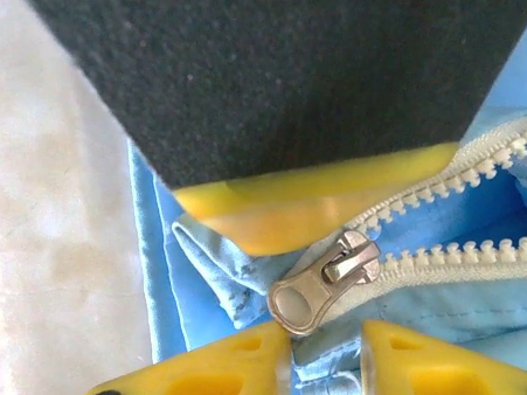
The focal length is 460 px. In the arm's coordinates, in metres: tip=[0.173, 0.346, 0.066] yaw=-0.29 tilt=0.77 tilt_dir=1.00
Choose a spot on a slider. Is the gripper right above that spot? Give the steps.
Slider: at (327, 279)
Spot straight below the gripper: (328, 343)
Gap right in the image ~ -0.002 m
Gap up in the image ~ 0.012 m
Image right, in the arm's axes = (cos(yaw), sin(yaw)) = (cos(-0.29), sin(-0.29)) = (0.958, -0.286)
Image up, in the arm's axes = (-sin(yaw), cos(yaw)) = (0.286, 0.958)
Move = gap right * image right + gap up * image up = -0.002 * (0.958, -0.286) + 0.012 * (0.286, 0.958) = (0.002, 0.012) m
Target = tip + move = (0.173, 0.346) + (0.002, 0.012) = (0.175, 0.358) m
Distance to move = sqrt(0.002**2 + 0.012**2) = 0.012 m
Lined up (within 0.02 m)? 0.012 < 0.02, so yes
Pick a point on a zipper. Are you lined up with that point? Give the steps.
Zipper: at (500, 256)
Spot straight below the gripper: (328, 343)
Gap right in the image ~ 0.028 m
Gap up in the image ~ 0.016 m
Image right, in the arm's axes = (cos(yaw), sin(yaw)) = (cos(-0.29), sin(-0.29)) = (0.958, -0.286)
Image up, in the arm's axes = (-sin(yaw), cos(yaw)) = (0.286, 0.958)
Move = gap right * image right + gap up * image up = 0.028 * (0.958, -0.286) + 0.016 * (0.286, 0.958) = (0.031, 0.007) m
Target = tip + move = (0.173, 0.346) + (0.031, 0.007) = (0.204, 0.353) m
Distance to move = sqrt(0.031**2 + 0.007**2) = 0.032 m
Lined up (within 0.02 m)? 0.032 >= 0.02, so no
